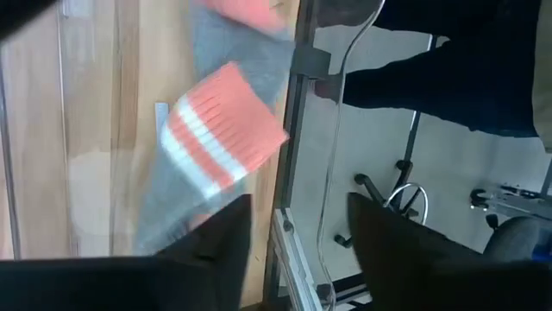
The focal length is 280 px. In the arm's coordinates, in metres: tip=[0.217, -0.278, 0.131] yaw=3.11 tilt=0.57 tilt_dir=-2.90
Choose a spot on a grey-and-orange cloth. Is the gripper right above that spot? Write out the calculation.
Grey-and-orange cloth: at (211, 152)
Where the gripper would land: (200, 153)
Offset right in the picture ~ 0.009 m
Offset up in the picture ~ 0.000 m
Picture right, in the arm's axes = (cos(yaw), sin(yaw)) = (cos(3.11), sin(3.11)) = (-1.000, 0.032)
Picture up, in the arm's axes = (-sin(yaw), cos(yaw)) = (-0.032, -1.000)
Move = offset right * picture right + offset up * picture up = 0.009 * (-1.000, 0.032) + 0.000 * (-0.032, -1.000) = (-0.009, 0.000) m
New position = tip + move = (0.217, -0.278) + (-0.009, 0.000) = (0.208, -0.278) m
Length of the move = sqrt((-0.009)**2 + 0.000**2) = 0.009 m
Lined up (within 0.02 m)? 0.009 < 0.02, so yes
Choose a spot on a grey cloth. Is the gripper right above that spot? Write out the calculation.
Grey cloth: at (228, 42)
Where the gripper would land: (200, 153)
Offset right in the picture ~ 0.030 m
Offset up in the picture ~ 0.088 m
Picture right, in the arm's axes = (cos(yaw), sin(yaw)) = (cos(3.11), sin(3.11)) = (-1.000, 0.032)
Picture up, in the arm's axes = (-sin(yaw), cos(yaw)) = (-0.032, -1.000)
Move = offset right * picture right + offset up * picture up = 0.030 * (-1.000, 0.032) + 0.088 * (-0.032, -1.000) = (-0.033, -0.087) m
New position = tip + move = (0.217, -0.278) + (-0.033, -0.087) = (0.184, -0.365) m
Length of the move = sqrt((-0.033)**2 + (-0.087)**2) = 0.093 m
Lined up (within 0.02 m)? 0.093 >= 0.02, so no
